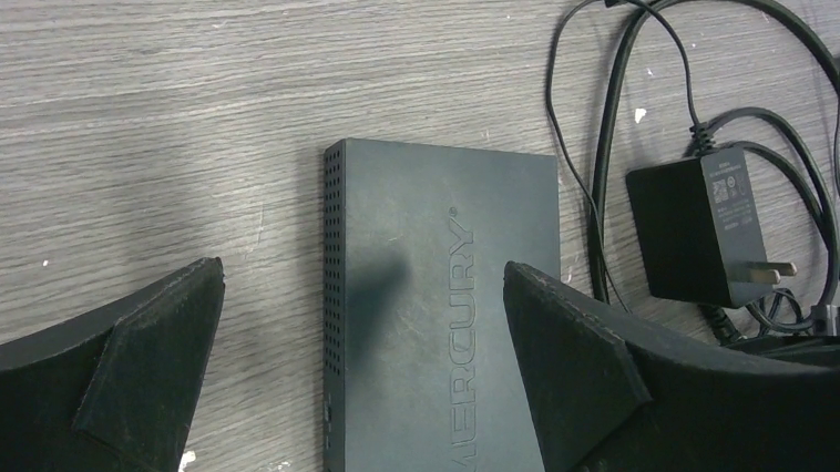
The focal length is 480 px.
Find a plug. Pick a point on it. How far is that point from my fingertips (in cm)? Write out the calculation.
Where the fingertips would meet: at (361, 271), depth ~ 14.9 cm
Plug: at (707, 266), depth ~ 22.4 cm
Ahead = object depth - fingertip depth = 22.4 - 14.9 = 7.5 cm
Right of the fingertips ~ 16.2 cm
Down from the fingertips ~ 0.7 cm
Straight-line distance = sqrt(ahead**2 + right**2 + down**2) = sqrt(7.5**2 + 16.2**2 + 0.7**2) = 17.9 cm
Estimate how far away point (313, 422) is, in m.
0.187
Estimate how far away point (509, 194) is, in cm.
19.8
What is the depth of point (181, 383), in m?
0.117
